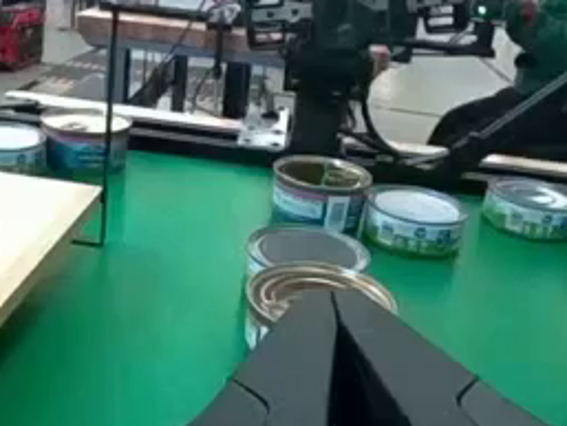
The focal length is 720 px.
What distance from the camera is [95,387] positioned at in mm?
385

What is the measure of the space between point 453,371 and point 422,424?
0.50 inches

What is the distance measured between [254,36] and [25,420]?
35.2 centimetres

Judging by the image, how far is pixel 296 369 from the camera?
77 millimetres

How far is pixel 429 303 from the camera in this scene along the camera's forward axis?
20.45 inches

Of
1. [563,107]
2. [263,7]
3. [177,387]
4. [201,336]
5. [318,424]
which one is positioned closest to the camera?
[318,424]

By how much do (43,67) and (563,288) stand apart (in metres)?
3.711

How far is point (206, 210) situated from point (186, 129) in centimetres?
21.7

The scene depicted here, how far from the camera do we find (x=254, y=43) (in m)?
0.579

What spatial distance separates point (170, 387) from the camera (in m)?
0.393

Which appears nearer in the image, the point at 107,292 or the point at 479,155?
the point at 107,292

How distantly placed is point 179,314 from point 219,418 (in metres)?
0.406

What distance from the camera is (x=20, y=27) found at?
3.824 m

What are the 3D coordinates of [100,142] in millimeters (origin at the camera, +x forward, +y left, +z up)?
(674, 174, 67)

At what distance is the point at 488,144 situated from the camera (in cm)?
74.1

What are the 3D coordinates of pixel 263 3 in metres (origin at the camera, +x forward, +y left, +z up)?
(0.570, 0.016, 0.168)

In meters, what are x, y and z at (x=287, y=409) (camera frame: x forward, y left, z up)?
(0.068, 0.000, -0.019)

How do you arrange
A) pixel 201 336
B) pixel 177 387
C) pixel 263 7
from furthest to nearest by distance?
pixel 263 7 > pixel 201 336 > pixel 177 387

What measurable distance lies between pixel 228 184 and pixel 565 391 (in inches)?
14.57

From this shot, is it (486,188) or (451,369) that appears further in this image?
(486,188)

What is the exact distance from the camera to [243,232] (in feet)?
1.946

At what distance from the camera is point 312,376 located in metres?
0.075

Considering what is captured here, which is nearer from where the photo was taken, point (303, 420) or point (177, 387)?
point (303, 420)
